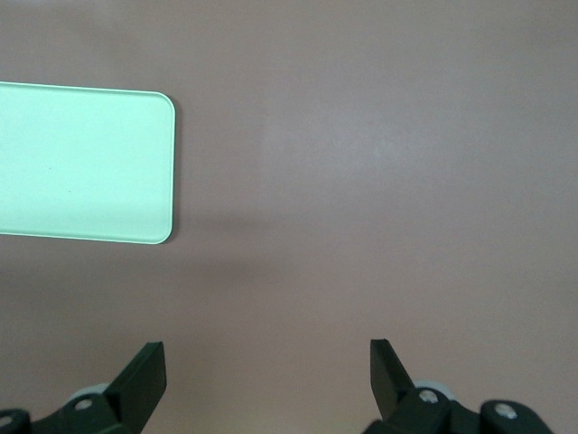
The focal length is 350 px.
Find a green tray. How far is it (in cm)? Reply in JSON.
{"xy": [86, 163], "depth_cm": 61.8}
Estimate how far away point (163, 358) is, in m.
0.155
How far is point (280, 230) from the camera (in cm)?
63.1
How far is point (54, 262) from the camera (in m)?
0.646
